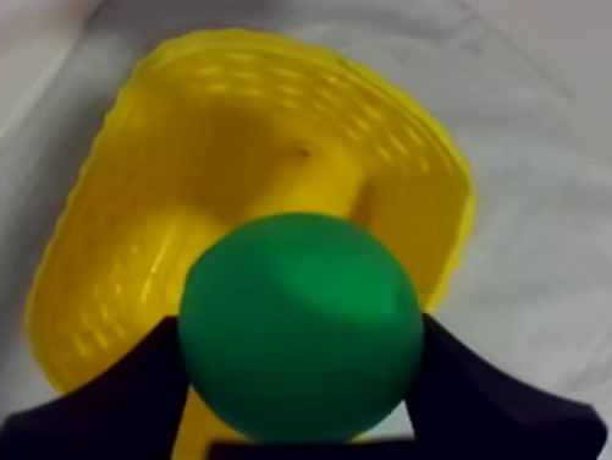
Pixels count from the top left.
[request] Which is the more distant of the pear at (298, 324) and point (456, 23)?
1. the pear at (298, 324)
2. point (456, 23)
[reply] 2
[request] Judging by depth only, is point (506, 274) nearer to the viewer than point (138, 323)?
1. No
2. Yes
[reply] 1
[request] What's the distance from my viewpoint to point (448, 56)?
1. 0.36 m
2. 0.90 m
3. 0.23 m
4. 0.57 m
[reply] 1
[request] How far do you reckon the pear at (298, 324) is from point (456, 23)?
1. 0.35 m
2. 0.53 m
[reply] 1
[request] What's the distance from my viewpoint to point (42, 345)?
1. 0.35 m
2. 0.22 m
[reply] 2
[request] is point (292, 304) further away than 0.2 m from cam
1. Yes
2. No
[reply] 2
[request] What's the camera depth reading for point (103, 322)?
1. 0.86 m
2. 0.28 m
3. 1.53 m
4. 0.49 m
[reply] 2
